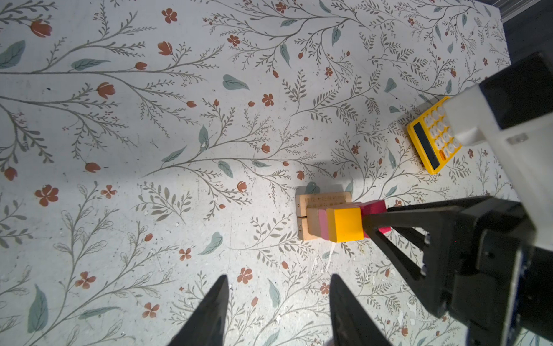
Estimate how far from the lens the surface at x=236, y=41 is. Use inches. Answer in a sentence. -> The range from the camera to the surface at x=236, y=41 is 10.0 inches.
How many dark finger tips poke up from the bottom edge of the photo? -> Two
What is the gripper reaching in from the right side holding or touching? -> Its black jaws are at a small, colourful block-like object with yellow and pinkish-red parts.
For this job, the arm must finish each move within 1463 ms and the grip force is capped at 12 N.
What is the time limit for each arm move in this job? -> Each arm move must finish within 1463 ms.
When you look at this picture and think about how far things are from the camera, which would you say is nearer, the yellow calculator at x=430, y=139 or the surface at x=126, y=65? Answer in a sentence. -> Comparing the yellow calculator at x=430, y=139 with the surface at x=126, y=65, the nearer to the camera is the surface at x=126, y=65.
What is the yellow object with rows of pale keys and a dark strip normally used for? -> Doing arithmetic
